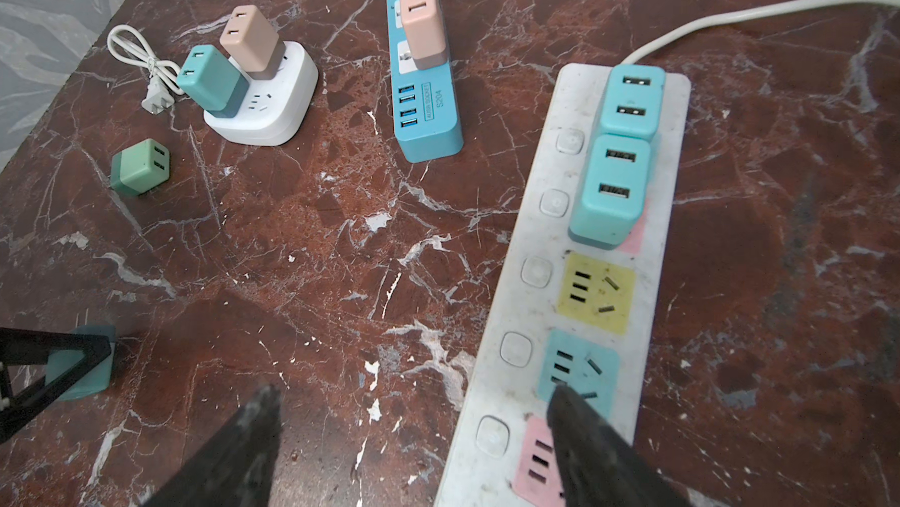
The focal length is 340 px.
To line up with the gripper, the white power strip at <525, 310> must be moved to the left in this image.
Carrying the white power strip at <525, 310> to the plug at <90, 368> means a horizontal move to the left in the frame.
